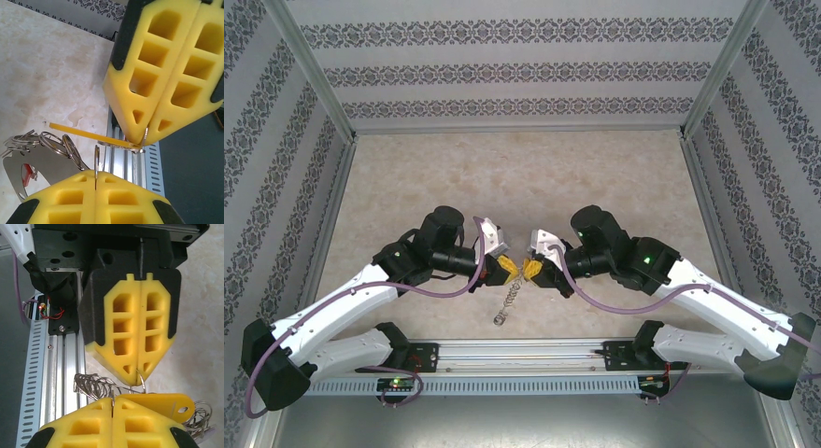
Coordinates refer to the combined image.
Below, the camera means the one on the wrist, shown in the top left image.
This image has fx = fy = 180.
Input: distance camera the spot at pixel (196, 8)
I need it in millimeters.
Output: Depth: 73 millimeters.
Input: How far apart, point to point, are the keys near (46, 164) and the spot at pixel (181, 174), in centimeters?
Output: That's roughly 36.5 centimeters.
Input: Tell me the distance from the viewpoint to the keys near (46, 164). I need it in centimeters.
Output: Estimated at 11.5 centimeters.
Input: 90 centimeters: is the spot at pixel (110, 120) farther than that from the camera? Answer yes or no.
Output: no
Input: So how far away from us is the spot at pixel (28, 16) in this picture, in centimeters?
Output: Depth: 52.6 centimeters.
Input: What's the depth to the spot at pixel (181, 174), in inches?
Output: Around 16.1 inches.
